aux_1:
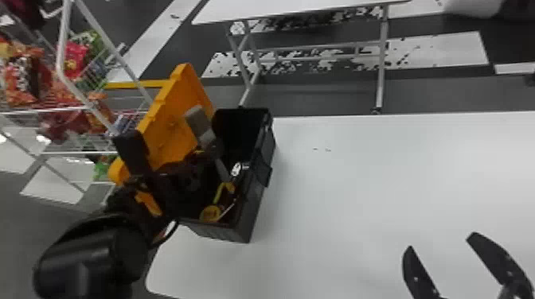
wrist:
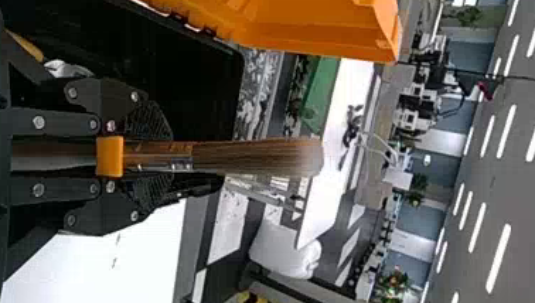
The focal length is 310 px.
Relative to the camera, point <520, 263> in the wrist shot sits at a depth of 4.36 meters.
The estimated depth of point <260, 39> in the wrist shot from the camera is 0.36 meters.
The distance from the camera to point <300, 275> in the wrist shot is 2.44 meters.
